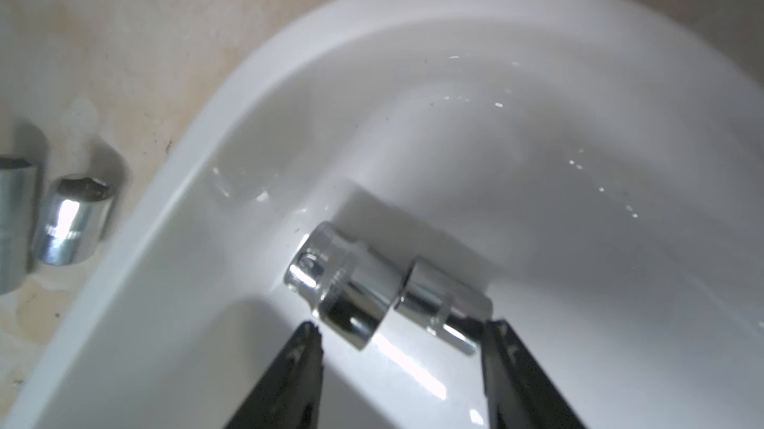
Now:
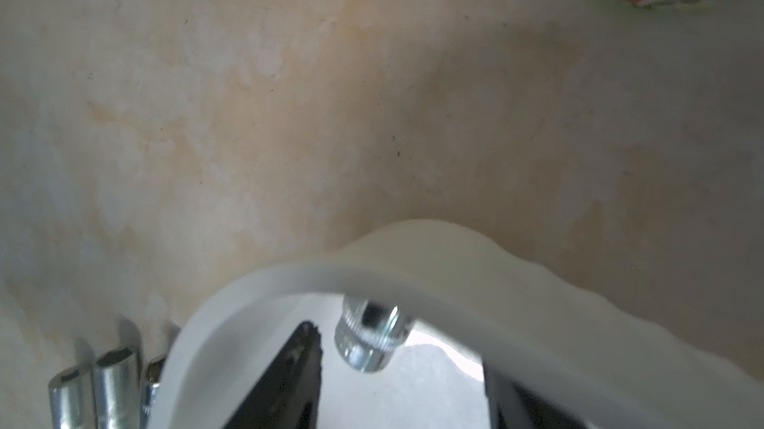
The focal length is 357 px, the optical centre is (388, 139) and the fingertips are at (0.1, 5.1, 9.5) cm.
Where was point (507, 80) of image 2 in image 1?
out of view
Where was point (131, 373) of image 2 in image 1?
[27, 188]
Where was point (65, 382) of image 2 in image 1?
out of view
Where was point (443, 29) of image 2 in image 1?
out of view
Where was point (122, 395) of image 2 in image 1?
[9, 211]
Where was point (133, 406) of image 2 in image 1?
[21, 227]
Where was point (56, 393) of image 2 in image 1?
out of view
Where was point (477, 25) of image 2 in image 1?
out of view
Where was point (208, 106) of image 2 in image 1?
out of view
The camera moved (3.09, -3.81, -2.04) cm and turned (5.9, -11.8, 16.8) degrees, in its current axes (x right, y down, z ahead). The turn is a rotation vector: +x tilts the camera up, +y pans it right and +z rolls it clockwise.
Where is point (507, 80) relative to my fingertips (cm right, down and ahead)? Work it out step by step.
Same point in image 1: out of view, so can't triangulate
Depth ≈ 10.8 cm
Right of the camera = (x - centre x) * depth / focal length = (507 - 388) * 10.8 / 357 = 3.6 cm
Down from the camera = (y - centre y) * depth / focal length = (80 - 139) * 10.8 / 357 = -1.8 cm
From the fingertips = (right, down, depth) - fingertips = (3.6, -1.8, 10.8) - (0.1, 5.1, 9.5) = (3.5, -6.9, 1.3) cm
Would closing now pinch that exact spot? no
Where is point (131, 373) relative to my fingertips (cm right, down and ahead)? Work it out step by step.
Same point in image 1: (27, 188)
Lens distortion: small, but non-square pixels can throw off triangulation
Depth ≈ 16.0 cm
Right of the camera ≈ -11.6 cm
Down from the camera ≈ 9.9 cm
From the fingertips = (right, down, depth) - fingertips = (-11.6, 9.9, 16.0) - (0.1, 5.1, 9.5) = (-11.7, 4.8, 6.5) cm
Would closing now pinch that exact spot? no
